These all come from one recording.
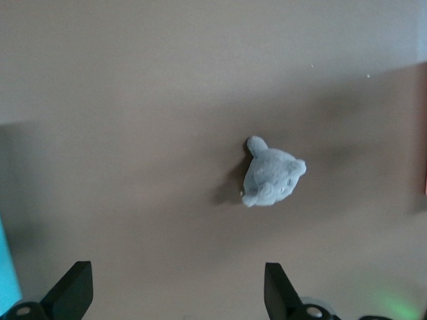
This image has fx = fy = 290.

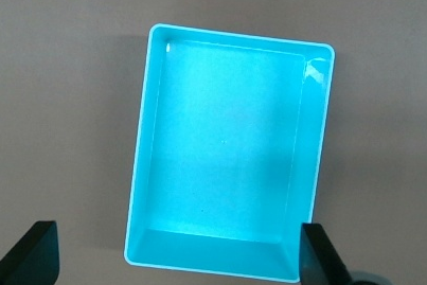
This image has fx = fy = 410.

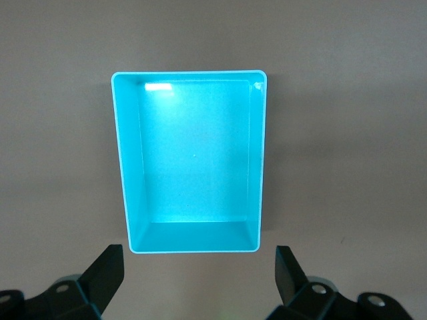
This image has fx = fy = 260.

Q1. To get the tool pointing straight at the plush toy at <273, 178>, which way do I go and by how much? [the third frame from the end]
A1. Right: 120 millimeters; up: 24 millimeters.

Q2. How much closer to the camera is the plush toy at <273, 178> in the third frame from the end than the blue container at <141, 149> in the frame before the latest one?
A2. 132 millimeters.

